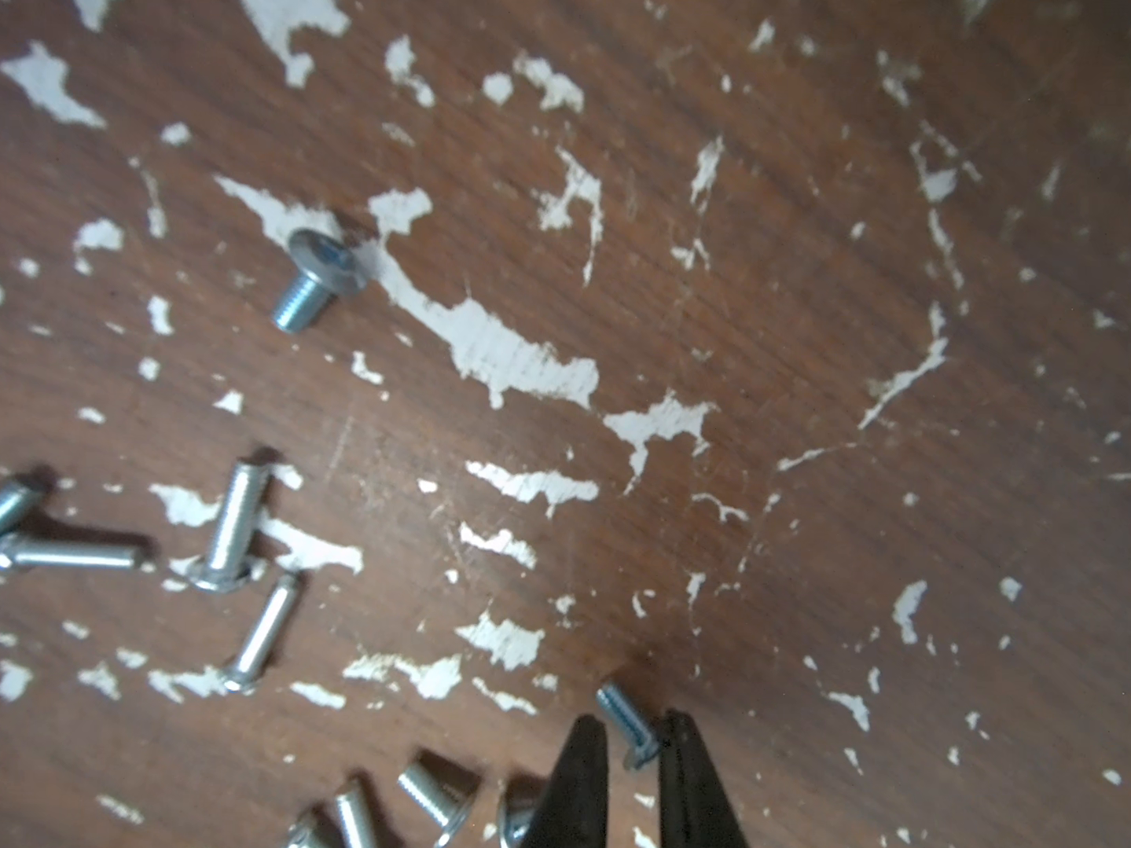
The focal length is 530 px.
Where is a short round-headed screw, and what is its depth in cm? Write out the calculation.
Position in the image: (444, 807)
Opposite edges: (407, 792), (459, 828)
Span in pixels = sqrt((459 - 407)^2 + (828 - 792)^2) = 63 px
True span: about 1.3 cm
Distance = focal length * true span / span in pixels = 530 * 1.3 / 63 = 10.9 cm
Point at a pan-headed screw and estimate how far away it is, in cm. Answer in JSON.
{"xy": [218, 571], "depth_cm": 9.6}
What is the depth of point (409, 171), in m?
0.085
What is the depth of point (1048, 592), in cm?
10.0
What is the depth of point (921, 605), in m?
0.101
